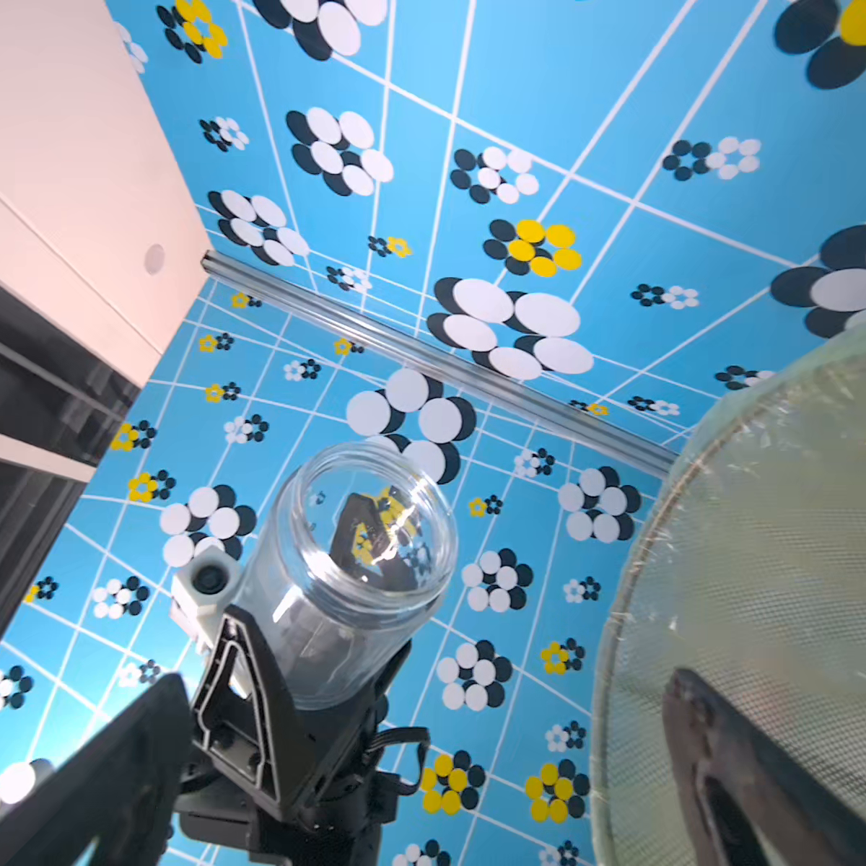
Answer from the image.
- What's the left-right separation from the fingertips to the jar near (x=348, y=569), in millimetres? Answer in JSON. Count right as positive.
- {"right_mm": -25}
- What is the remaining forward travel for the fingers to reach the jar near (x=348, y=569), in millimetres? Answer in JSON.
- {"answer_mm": 78}
